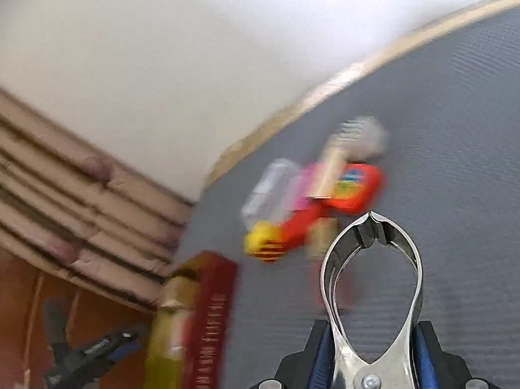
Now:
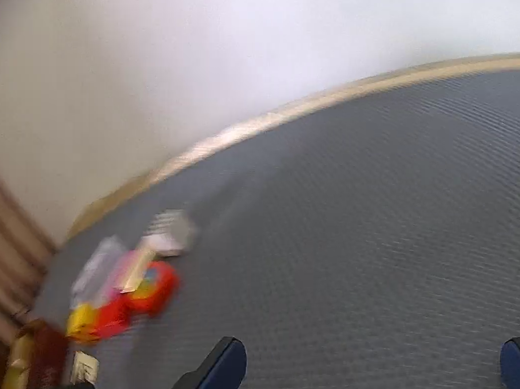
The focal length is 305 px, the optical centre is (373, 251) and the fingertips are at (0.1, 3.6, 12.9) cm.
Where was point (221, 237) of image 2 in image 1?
[420, 135]
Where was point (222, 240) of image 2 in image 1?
[421, 137]
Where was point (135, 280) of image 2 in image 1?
[329, 184]
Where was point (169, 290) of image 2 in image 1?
[376, 187]
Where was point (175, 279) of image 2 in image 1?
[380, 176]
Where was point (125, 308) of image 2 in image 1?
[319, 216]
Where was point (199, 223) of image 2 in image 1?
[388, 127]
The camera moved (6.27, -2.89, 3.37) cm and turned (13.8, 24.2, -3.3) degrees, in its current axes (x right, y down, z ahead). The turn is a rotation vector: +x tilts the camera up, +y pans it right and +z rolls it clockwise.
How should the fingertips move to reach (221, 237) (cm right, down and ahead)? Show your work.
Same point in image 1: (420, 135)
Lens distortion: too large to triangulate
Depth by eye ≈ 23.8 cm
Right of the camera ≈ -13.0 cm
Down from the camera ≈ -1.2 cm
Offset = (right, down, depth) - fingertips = (-13.0, -1.2, 23.8) - (0.1, 3.6, 12.9) = (-13.1, -4.8, 10.9) cm
If I closed now, would that point be between the fingertips? no
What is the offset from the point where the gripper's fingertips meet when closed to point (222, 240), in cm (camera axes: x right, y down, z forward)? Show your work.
Same point in image 1: (421, 137)
Lens distortion: too large to triangulate
Depth by eye ≈ 23.5 cm
Right of the camera ≈ -12.8 cm
Down from the camera ≈ -0.9 cm
Offset = (right, down, depth) - fingertips = (-12.8, -0.9, 23.5) - (0.1, 3.6, 12.9) = (-12.9, -4.5, 10.6) cm
If I closed now, would that point be between the fingertips? no
